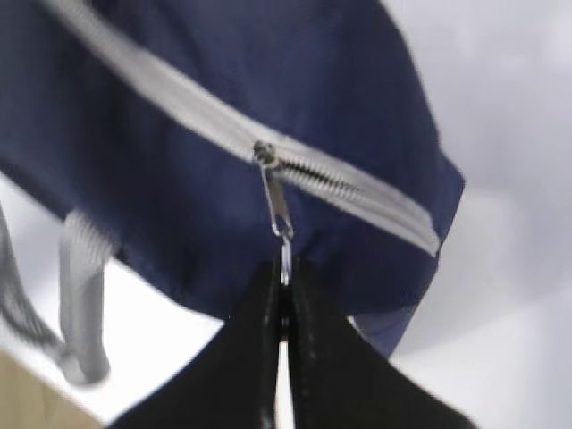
Checking: how far is point (551,79) from my camera right now (inches)? Tell me briefly.
From the viewpoint of this photo, point (551,79) is 13.0 inches away.

Please tell me the depth of point (406,372) as seen from the camera. Use inches. Tell me briefly.
Relative to the camera, point (406,372) sits at a depth of 11.3 inches.

how far apart point (508,166) and point (140,323)
Use inches. Tell me briefly.
The straight-line distance between point (508,166) and point (140,323) is 11.8 inches.

What is the true 3D distance from point (458,384) to point (406,372) (inches)? Tell me briefly.
The distance from point (458,384) to point (406,372) is 1.3 inches.

Order point (446,297) and point (140,323) by distance to the camera: which is closest? Tell me briefly.
Between point (446,297) and point (140,323), the one closer to the camera is point (446,297).

Please estimate how far point (515,274) lies from point (446,297). Use inches. Tell me briefly.
The distance of point (515,274) from point (446,297) is about 1.8 inches.

